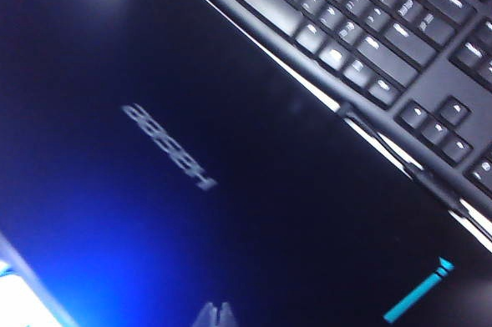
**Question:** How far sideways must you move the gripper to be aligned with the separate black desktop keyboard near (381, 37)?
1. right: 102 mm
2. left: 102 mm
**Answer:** 1.

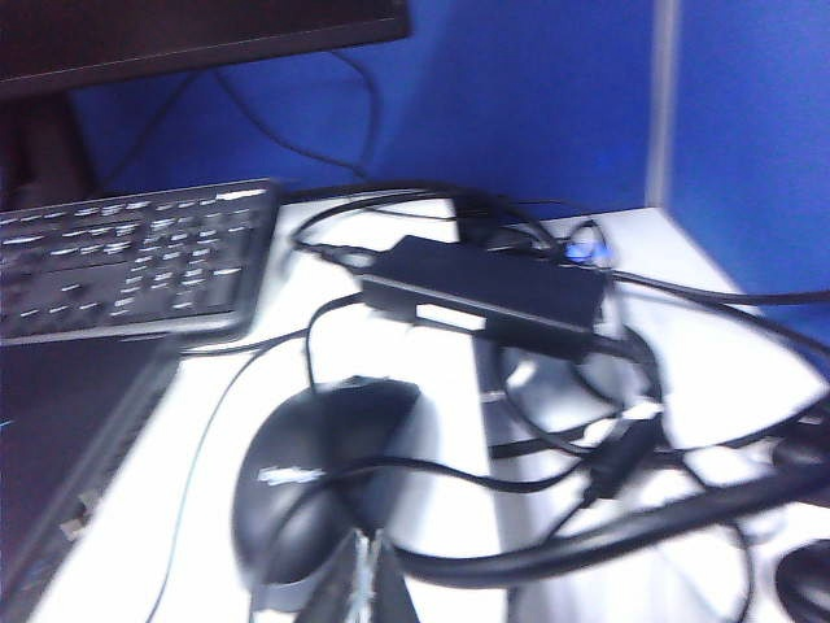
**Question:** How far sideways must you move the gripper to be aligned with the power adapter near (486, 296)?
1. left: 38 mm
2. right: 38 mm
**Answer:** 2.

